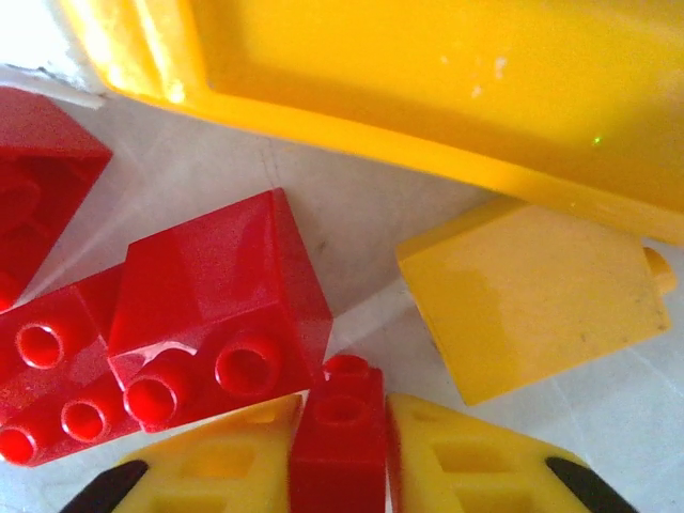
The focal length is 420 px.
[INFO] depth reading for the point at 306,295: 7.9 centimeters
[INFO] depth reading for the point at 35,117: 7.9 centimeters
[INFO] depth reading for the point at 231,437: 7.1 centimeters
